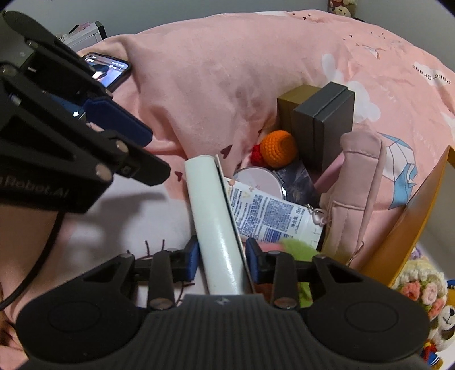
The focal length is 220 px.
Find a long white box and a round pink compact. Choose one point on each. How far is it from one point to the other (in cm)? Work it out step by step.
Long white box: at (210, 216), depth ≈ 13.7 cm
Round pink compact: at (256, 179), depth ≈ 22.1 cm
Offset across the image ≈ 5.1 cm
Depth offset = 22.1 - 13.7 = 8.4 cm
Distance = sqrt(offset across the image^2 + depth offset^2) = sqrt(5.1^2 + 8.4^2) = 9.8 cm
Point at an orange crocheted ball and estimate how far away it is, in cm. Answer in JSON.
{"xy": [279, 148], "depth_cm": 21.9}
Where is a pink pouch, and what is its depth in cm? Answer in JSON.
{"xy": [358, 182], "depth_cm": 13.4}
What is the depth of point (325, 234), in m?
0.161
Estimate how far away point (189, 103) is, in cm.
17.8
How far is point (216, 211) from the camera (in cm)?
14.0
